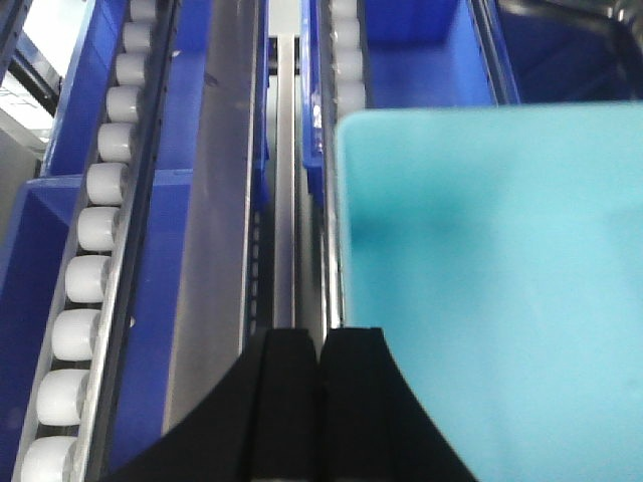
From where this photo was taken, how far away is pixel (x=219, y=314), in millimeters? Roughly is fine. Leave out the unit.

252

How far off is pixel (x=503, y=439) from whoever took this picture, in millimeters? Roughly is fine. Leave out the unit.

253

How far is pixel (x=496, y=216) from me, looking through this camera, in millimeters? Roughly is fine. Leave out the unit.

293

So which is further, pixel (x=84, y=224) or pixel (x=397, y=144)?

pixel (x=84, y=224)

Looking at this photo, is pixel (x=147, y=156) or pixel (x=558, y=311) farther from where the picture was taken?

pixel (x=147, y=156)

